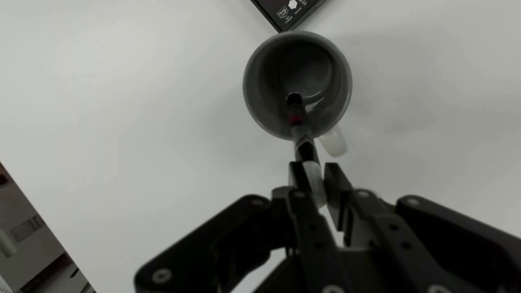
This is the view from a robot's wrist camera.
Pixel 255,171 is 0.00 metres above the table.
